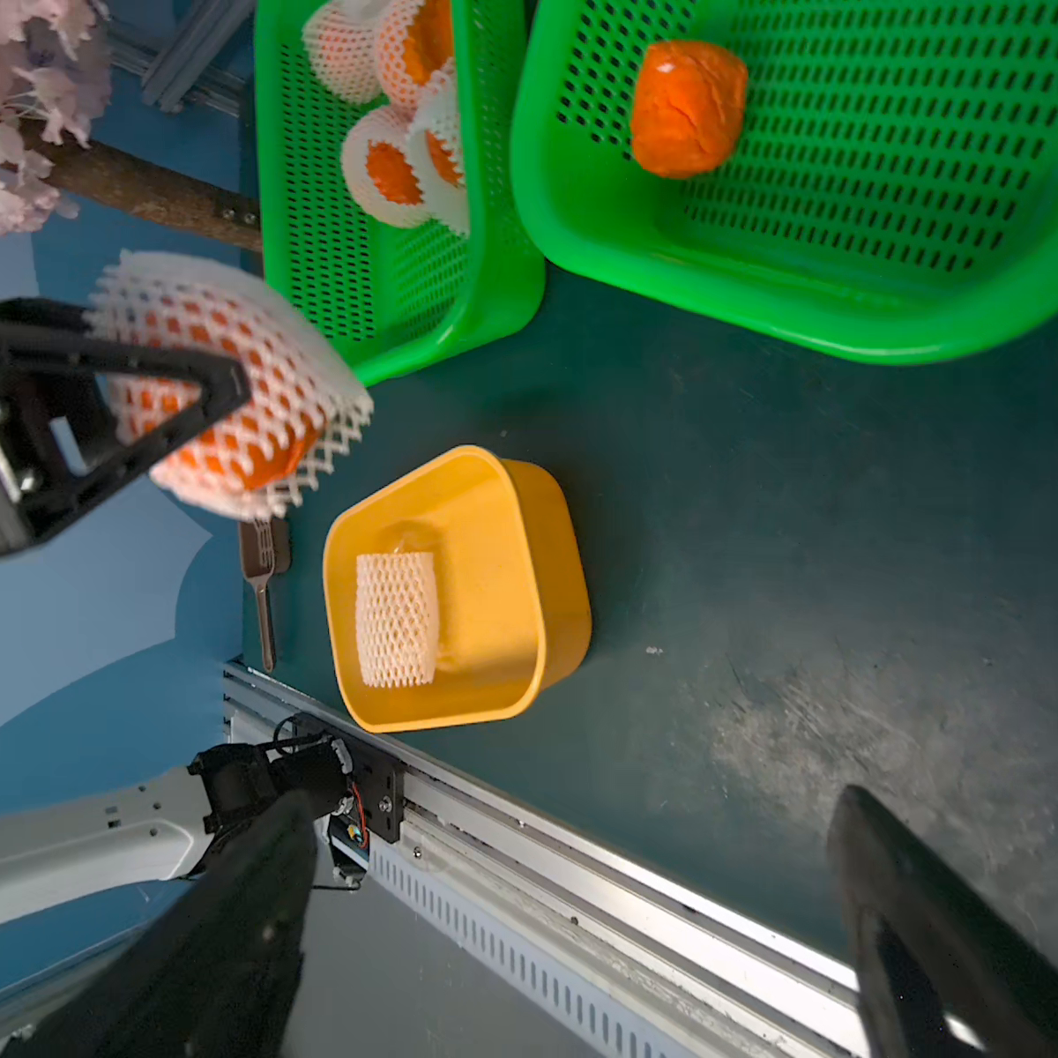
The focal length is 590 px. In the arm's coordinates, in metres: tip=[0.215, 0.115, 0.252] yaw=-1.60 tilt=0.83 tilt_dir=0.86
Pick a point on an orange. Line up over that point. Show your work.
Orange: at (262, 460)
Going straight down, the gripper lands at: (898, 622)
Gap right in the image ≈ -0.175 m
Gap up in the image ≈ 0.067 m
Image right, in the arm's axes = (cos(yaw), sin(yaw)) = (cos(-1.60), sin(-1.60)) = (-0.029, -1.000)
Image up, in the arm's axes = (-sin(yaw), cos(yaw)) = (1.000, -0.029)
Move = gap right × image right + gap up × image up = -0.175 × (-0.029, -1.000) + 0.067 × (1.000, -0.029) = (0.072, 0.173) m
Goal = tip + move = (0.215, 0.115) + (0.072, 0.173) = (0.287, 0.288) m
Distance to move = √(0.072² + 0.173²) = 0.187 m
Lined up to begin with (within 0.02 m)? 0.187 ≥ 0.02, so no
